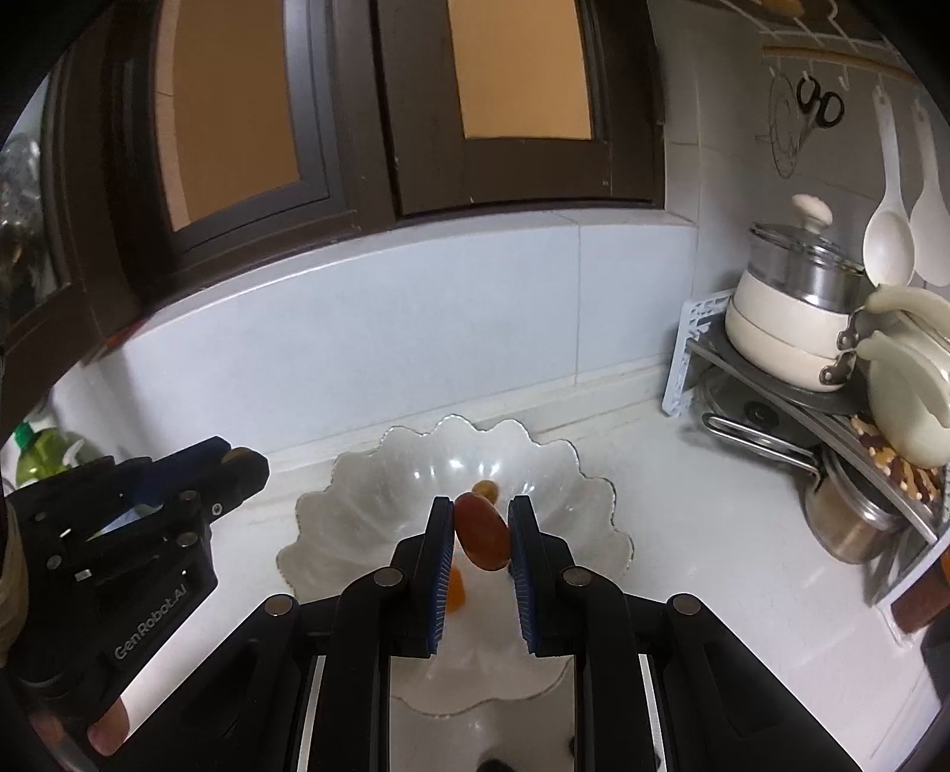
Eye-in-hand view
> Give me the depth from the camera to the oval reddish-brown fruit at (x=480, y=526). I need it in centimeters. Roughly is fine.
11 centimeters.
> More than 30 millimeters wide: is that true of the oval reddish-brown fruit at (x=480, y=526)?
No.
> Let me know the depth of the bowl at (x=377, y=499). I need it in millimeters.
352 millimeters.
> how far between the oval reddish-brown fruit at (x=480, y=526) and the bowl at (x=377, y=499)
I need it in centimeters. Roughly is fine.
27 centimeters.
